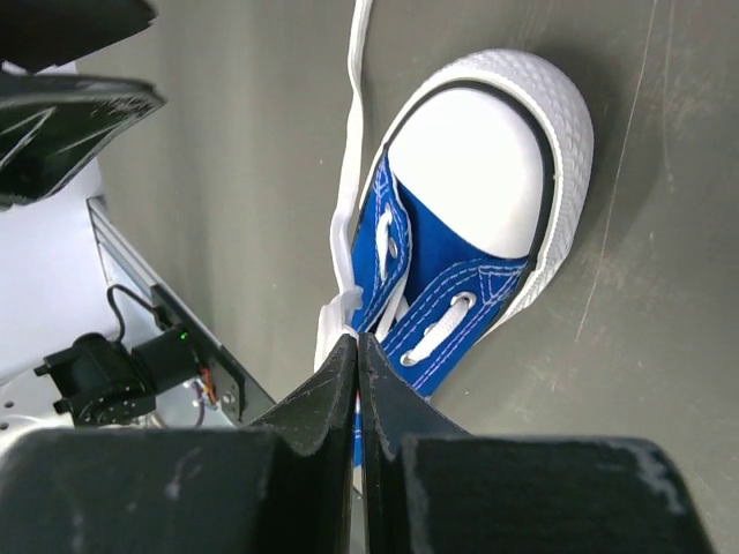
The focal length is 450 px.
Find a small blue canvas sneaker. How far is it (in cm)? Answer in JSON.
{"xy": [473, 196], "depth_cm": 15.4}
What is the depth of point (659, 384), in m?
0.175
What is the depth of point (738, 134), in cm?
13.2
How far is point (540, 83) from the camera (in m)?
0.137
